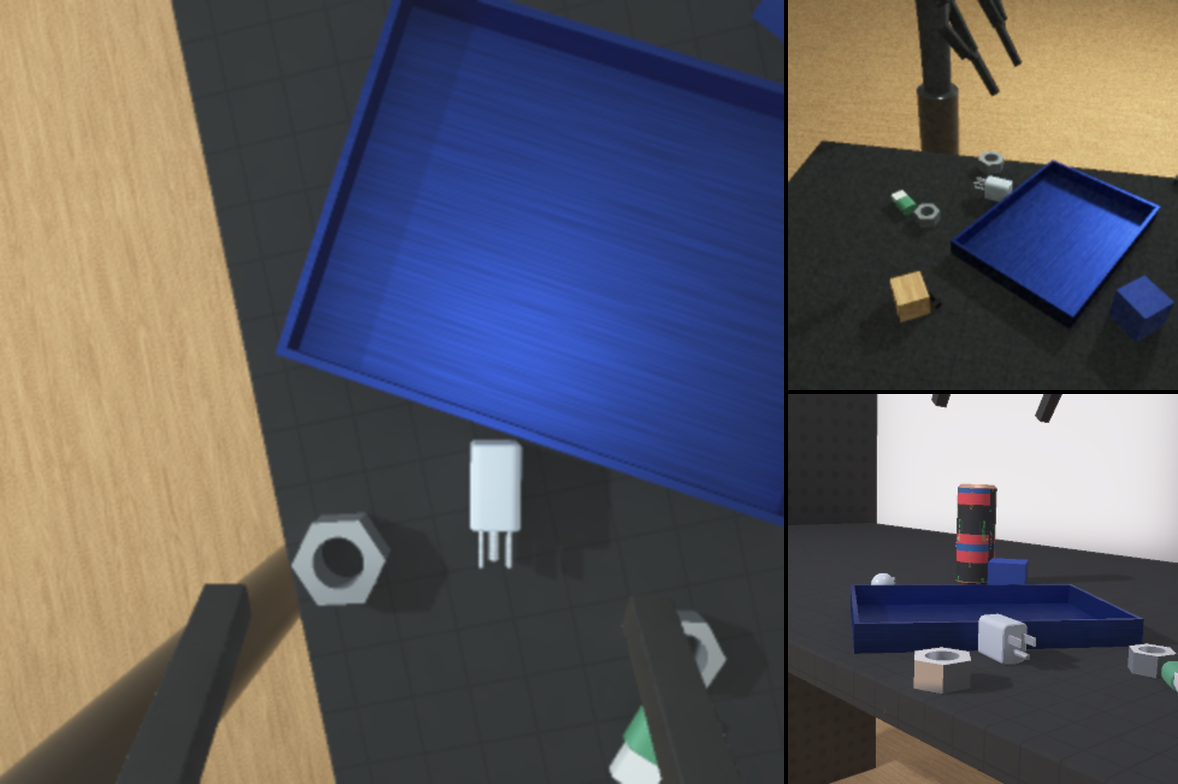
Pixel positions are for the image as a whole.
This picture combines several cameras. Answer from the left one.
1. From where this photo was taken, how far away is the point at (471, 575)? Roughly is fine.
around 33 centimeters
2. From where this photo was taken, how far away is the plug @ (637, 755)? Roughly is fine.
around 31 centimeters
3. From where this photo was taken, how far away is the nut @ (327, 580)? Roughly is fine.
around 33 centimeters
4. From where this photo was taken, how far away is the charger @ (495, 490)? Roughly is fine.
around 30 centimeters
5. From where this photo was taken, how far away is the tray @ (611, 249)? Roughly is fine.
around 32 centimeters
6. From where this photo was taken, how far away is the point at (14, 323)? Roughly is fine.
around 121 centimeters
